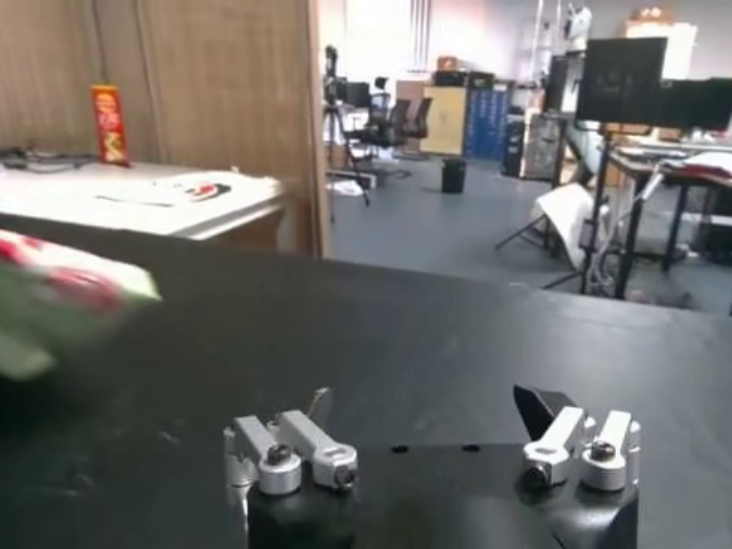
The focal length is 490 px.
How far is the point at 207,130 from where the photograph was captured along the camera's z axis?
5.114 ft

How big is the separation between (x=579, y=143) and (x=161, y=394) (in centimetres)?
359.4

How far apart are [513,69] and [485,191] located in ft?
7.001

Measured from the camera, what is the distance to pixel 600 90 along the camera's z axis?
1.947 m

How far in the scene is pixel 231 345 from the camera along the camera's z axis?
0.465m

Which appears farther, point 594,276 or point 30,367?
point 594,276

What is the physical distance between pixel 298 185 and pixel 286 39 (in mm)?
468

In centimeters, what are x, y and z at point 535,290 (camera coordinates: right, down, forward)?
(20.7, 1.9, 58.4)

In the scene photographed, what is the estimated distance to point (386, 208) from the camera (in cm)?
446.3

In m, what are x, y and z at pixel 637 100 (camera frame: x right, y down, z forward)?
(1.054, -0.675, 1.838)

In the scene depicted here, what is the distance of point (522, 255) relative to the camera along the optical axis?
3.230 metres

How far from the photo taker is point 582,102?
2.011 meters

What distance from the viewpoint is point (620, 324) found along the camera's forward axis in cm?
50.3

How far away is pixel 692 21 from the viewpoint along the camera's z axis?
5347 millimetres

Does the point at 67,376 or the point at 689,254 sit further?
the point at 689,254

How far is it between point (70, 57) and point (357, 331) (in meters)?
1.838

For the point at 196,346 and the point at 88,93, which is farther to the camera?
the point at 88,93

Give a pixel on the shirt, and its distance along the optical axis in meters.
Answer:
(9, 300), 0.333 meters
